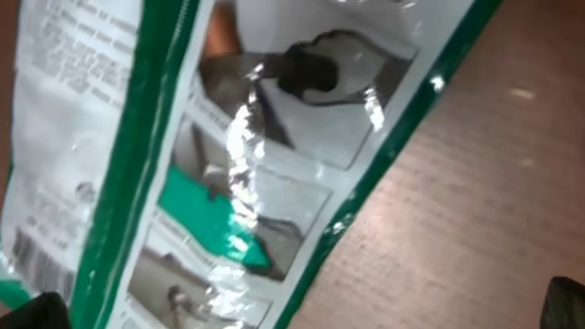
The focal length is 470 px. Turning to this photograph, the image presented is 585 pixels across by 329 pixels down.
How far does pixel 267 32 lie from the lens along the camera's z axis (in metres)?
0.12

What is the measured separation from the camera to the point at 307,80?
0.12 m

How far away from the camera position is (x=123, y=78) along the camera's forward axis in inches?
5.84

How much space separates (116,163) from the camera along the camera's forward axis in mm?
163

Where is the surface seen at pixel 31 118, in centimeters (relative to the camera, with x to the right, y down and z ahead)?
(-9.9, -1.8, 17.8)

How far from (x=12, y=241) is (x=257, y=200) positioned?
140 millimetres

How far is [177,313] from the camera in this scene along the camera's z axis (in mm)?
175

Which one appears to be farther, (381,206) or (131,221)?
(131,221)

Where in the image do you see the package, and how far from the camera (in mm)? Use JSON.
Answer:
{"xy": [228, 113], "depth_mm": 130}

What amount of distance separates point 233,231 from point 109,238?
60mm

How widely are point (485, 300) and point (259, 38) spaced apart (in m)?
0.10

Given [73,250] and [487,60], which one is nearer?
[487,60]

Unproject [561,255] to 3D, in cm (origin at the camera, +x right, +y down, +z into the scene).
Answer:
(7.2, 2.4, 12.5)

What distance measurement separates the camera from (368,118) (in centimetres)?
12.1

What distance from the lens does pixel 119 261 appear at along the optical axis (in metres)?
0.18

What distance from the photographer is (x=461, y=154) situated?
0.12 meters

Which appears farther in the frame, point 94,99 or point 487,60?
point 94,99

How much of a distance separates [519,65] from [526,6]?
0.54 inches
